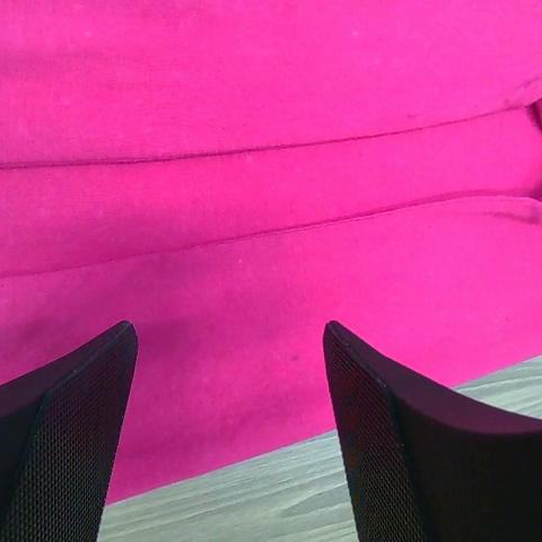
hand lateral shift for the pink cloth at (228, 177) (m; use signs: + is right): -0.002
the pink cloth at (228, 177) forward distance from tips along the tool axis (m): 0.086
